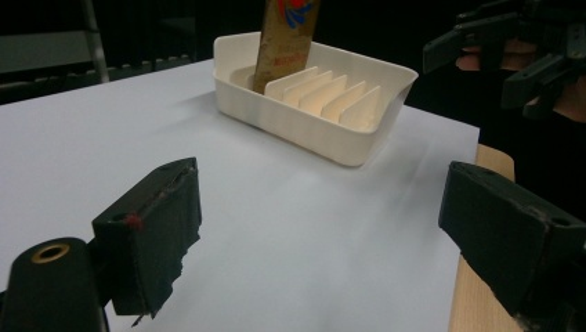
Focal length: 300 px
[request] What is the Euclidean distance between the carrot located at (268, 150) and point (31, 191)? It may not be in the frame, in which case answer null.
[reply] null
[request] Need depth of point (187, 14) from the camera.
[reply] 240.6 cm.
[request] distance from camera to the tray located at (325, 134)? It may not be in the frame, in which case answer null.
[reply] 32.5 cm.
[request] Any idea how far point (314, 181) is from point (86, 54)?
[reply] 174.9 cm.
